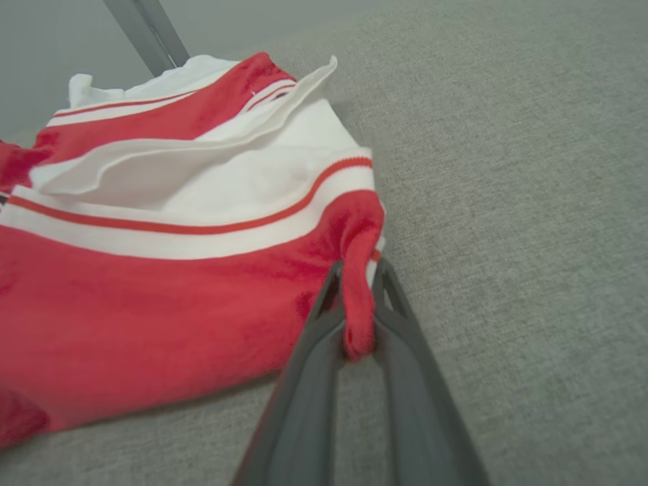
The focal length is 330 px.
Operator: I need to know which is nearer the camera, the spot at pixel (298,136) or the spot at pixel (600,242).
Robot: The spot at pixel (600,242).
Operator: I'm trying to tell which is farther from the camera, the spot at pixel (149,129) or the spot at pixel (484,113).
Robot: The spot at pixel (149,129).
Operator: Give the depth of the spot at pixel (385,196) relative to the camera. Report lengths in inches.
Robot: ~5.4 inches.
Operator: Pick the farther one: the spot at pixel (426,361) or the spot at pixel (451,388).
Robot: The spot at pixel (451,388).
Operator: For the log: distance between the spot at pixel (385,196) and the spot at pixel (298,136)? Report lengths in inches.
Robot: ~1.9 inches.
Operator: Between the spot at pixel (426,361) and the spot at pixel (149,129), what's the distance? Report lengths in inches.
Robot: ~8.0 inches.
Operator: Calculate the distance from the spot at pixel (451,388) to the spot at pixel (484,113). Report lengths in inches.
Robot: ~5.0 inches.
